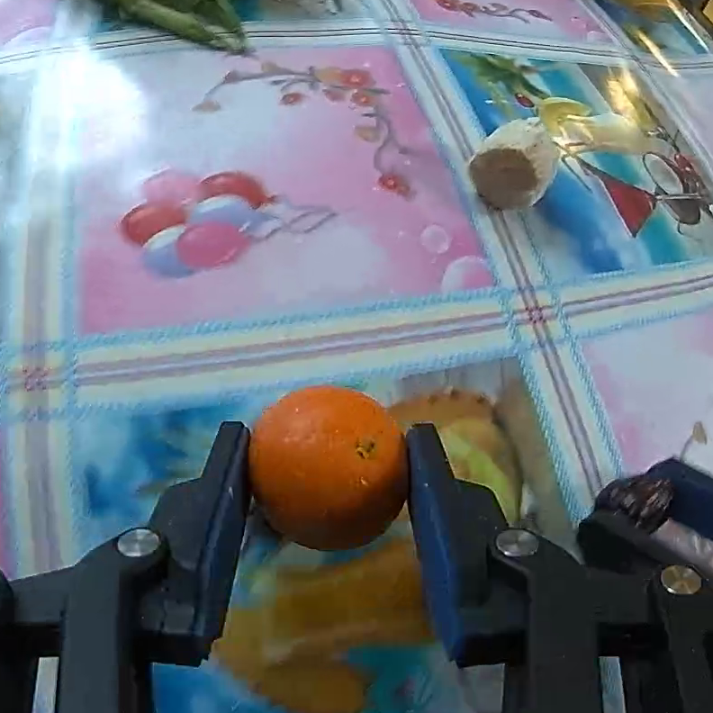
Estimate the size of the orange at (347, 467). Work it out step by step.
Actual span: about 3.1 cm
Edges: (249, 467), (406, 467)
Apparent span = 406 - 249 = 157 px
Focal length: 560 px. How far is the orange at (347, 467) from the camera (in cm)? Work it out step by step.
Distance = focal length * actual span / apparent span = 560 * 3.1 / 157 = 11.1 cm
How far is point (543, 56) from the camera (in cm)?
24.7
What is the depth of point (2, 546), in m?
0.111
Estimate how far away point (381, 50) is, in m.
0.222
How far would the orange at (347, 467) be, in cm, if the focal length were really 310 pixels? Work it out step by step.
Distance = focal length * actual span / apparent span = 310 * 3.1 / 157 = 6.1 cm
